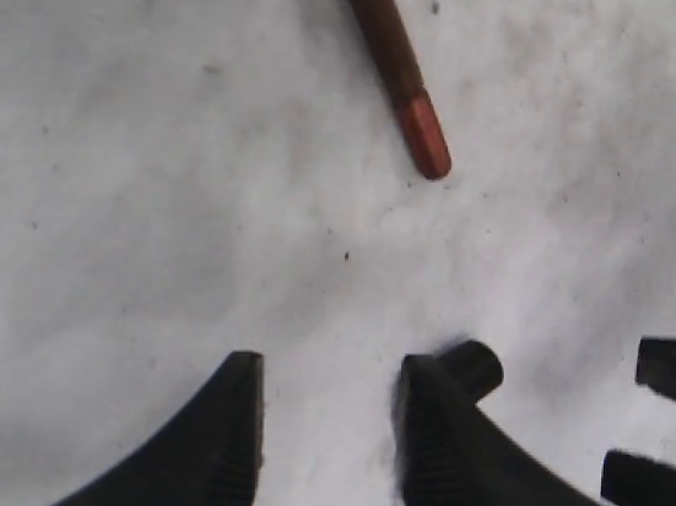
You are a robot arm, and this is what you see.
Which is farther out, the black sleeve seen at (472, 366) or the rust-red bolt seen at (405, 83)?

The more distant is the black sleeve.

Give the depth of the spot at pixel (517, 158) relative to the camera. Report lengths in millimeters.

It's roughly 199 mm from the lens.

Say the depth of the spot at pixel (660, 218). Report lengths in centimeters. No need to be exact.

Estimated at 28 cm.

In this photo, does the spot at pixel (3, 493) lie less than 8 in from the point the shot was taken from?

Yes.

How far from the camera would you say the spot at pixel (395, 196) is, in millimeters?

Looks like 169 mm.

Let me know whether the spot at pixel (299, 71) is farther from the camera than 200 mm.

No.

